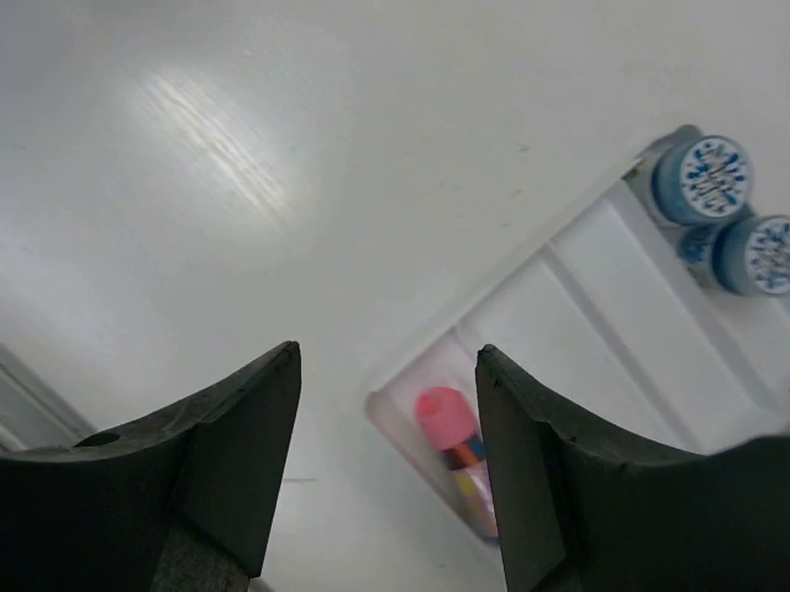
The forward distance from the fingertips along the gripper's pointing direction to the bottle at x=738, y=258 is 17.7 centimetres.
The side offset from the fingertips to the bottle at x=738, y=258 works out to 25.9 centimetres to the right.
